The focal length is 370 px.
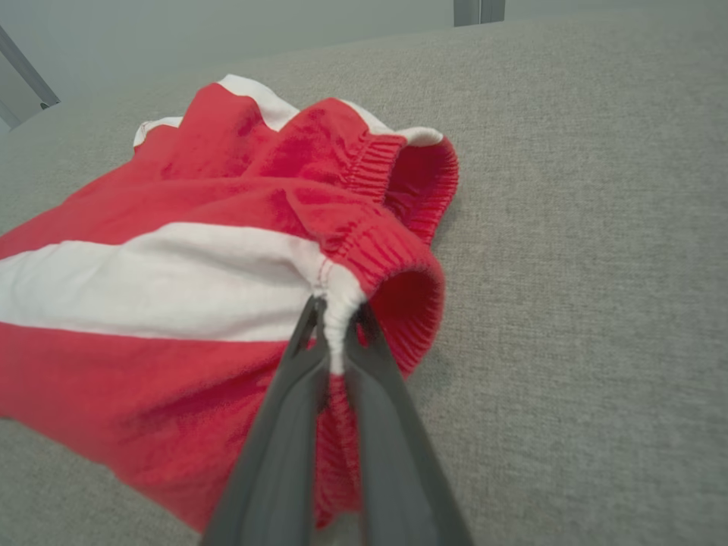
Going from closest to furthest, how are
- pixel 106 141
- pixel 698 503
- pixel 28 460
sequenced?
pixel 698 503 → pixel 28 460 → pixel 106 141

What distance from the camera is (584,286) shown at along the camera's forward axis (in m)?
0.140

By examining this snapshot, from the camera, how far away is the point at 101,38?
639 millimetres

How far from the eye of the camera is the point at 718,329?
0.125 meters

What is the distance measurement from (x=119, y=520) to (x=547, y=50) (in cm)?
33.0

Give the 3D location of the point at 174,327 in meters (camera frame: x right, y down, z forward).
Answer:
(-0.062, 0.018, 0.116)

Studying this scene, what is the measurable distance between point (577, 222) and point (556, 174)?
0.096 ft

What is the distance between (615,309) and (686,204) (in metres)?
0.059

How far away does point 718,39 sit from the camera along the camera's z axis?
0.216m

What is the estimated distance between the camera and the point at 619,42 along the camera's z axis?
0.232 m

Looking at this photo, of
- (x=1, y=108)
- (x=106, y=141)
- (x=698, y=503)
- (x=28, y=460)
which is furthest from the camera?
(x=1, y=108)

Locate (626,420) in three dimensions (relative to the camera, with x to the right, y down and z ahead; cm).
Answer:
(7.6, 4.3, 11.5)

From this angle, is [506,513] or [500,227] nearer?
[506,513]

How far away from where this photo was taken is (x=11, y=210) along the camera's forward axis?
26.9cm

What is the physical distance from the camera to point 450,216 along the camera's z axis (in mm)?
172

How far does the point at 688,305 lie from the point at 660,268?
0.016 meters

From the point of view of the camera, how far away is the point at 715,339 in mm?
124

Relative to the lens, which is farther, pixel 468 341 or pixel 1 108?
pixel 1 108

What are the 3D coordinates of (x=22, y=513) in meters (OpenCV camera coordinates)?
(-0.141, 0.100, 0.133)

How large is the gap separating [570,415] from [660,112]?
158mm

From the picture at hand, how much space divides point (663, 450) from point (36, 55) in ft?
3.578

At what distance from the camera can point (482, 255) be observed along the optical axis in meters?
0.156

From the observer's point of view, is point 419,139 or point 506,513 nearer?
point 506,513
